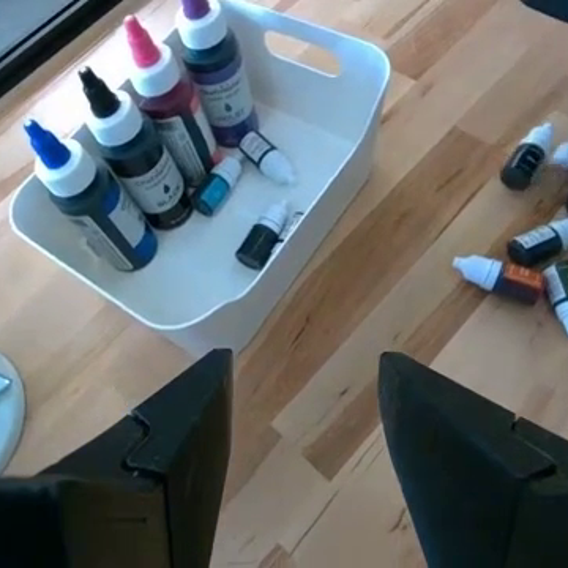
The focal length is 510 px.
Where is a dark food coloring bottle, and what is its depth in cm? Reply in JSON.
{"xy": [139, 160], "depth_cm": 29.2}
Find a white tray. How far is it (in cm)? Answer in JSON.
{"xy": [194, 294], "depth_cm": 32.8}
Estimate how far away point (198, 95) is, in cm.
31.7
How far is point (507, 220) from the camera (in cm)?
31.9
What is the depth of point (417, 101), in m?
0.369
